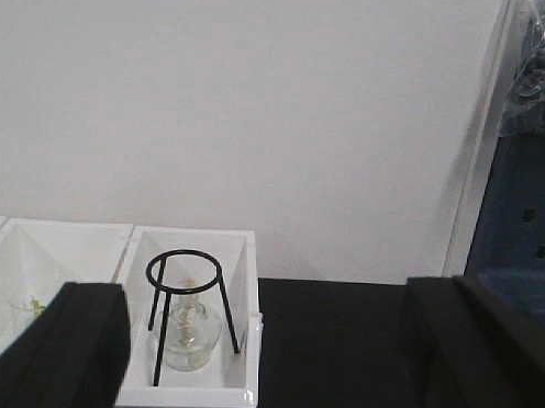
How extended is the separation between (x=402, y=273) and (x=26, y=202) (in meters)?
0.550

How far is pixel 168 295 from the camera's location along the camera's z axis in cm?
56.0

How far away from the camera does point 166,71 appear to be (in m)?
0.675

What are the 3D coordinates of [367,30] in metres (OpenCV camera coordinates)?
(0.117, -0.215, 0.663)

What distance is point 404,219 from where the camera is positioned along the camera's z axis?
78.8cm

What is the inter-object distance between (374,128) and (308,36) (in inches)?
6.00

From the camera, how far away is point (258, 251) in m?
0.802

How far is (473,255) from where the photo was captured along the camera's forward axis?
31.21 inches

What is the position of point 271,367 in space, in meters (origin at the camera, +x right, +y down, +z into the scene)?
(-0.001, 0.194, 0.656)

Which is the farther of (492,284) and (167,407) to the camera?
(492,284)

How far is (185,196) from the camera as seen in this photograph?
0.756m

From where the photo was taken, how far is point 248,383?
535 millimetres

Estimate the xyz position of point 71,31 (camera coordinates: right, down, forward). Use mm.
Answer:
(-243, -210, 647)

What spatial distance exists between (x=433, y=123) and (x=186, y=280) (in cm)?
38.0

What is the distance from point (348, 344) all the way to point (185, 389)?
0.827 feet

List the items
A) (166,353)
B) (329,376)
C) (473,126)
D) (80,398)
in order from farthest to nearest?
(473,126) > (329,376) > (166,353) > (80,398)

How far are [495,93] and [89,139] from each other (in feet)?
1.737

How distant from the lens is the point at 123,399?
20.35 inches

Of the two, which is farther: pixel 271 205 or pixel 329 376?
pixel 271 205

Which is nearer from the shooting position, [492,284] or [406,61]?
[406,61]

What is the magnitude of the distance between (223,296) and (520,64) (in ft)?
1.427

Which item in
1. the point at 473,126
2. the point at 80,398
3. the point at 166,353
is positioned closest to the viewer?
the point at 80,398

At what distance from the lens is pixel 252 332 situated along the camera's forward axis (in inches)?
21.52
